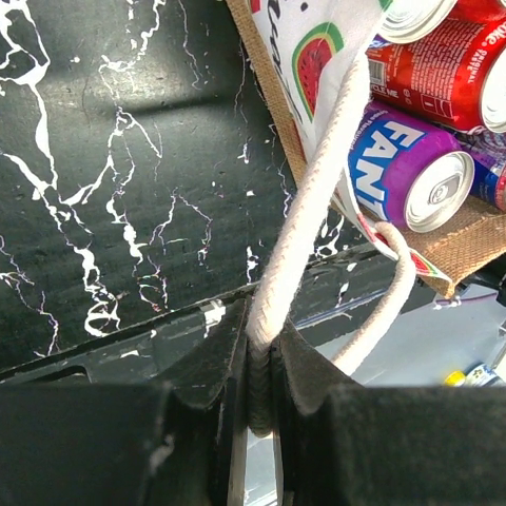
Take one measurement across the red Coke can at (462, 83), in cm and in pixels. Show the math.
Physical span ≈ 5.8 cm
Edge pixels: (458, 20), (466, 131)
Span in the image = sqrt((466 - 458)^2 + (131 - 20)^2) = 111 px
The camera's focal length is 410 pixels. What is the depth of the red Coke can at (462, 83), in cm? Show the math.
Distance from the camera = focal length * physical span / span in the image = 410 * 5.8 / 111 = 21.4 cm
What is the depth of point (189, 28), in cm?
23.7
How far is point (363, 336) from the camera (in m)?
0.178
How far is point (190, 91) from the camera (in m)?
0.258
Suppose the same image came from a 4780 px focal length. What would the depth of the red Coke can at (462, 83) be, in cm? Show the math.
Distance from the camera = focal length * physical span / span in the image = 4780 * 5.8 / 111 = 249.8 cm
